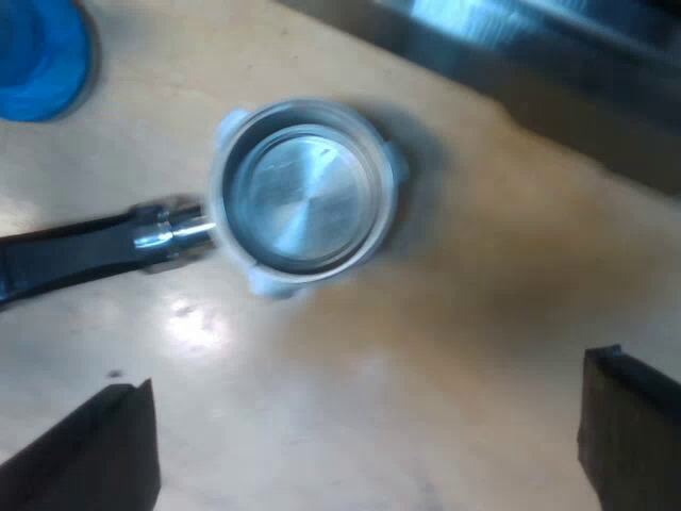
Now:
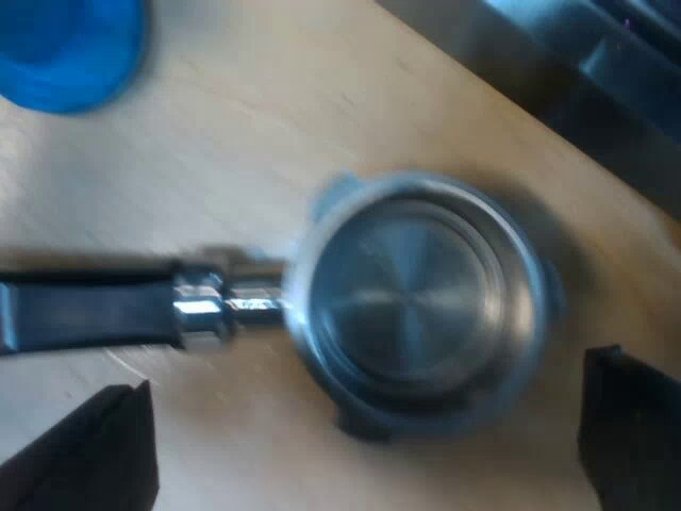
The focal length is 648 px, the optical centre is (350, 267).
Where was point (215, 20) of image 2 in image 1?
[140, 28]
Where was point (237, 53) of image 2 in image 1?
[160, 49]
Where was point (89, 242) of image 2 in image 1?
[75, 212]
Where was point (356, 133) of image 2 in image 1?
[258, 90]
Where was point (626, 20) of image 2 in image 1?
out of view
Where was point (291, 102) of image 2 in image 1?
[205, 77]
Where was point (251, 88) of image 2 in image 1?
[174, 73]
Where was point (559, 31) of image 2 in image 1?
out of view
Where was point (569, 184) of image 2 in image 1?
[427, 97]
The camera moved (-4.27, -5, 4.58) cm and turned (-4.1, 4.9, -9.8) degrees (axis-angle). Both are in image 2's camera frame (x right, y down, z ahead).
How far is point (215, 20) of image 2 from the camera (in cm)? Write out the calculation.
Same point in image 1: (140, 28)
Lens distortion: small
With the camera's turn undone = (140, 28) rotated by (4.1, -4.9, 9.8) degrees = (120, -74)
Shift in x = 120 − 215 = -95 px
Pixels from centre = 120 − 350 = -230 px
Depth = (focal length × move right − pixels from centre × move ahead) ÷ shift = (648 × (-4.27) − (-230) × 4.58) ÷ (-95) = (-2766.96 − (-1053.4)) ÷ (-95) = -1713.56 ÷ (-95) = 18.0 cm
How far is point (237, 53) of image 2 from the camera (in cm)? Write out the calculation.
Same point in image 1: (160, 49)
Lens distortion: small
With the camera's turn undone = (160, 49) rotated by (4.1, -4.9, 9.8) degrees = (139, -47)
Shift in y = -47 − 53 = -100 px
Pixels from centre = -47 − 267 = -314 px
Depth = (focal length × move down − pixels from centre × move ahead) ÷ shift = (648 × (-5) − (-314) × 4.58) ÷ (-100) = (-3240 − (-1438.12)) ÷ (-100) = -1801.88 ÷ (-100) = 18.0 cm
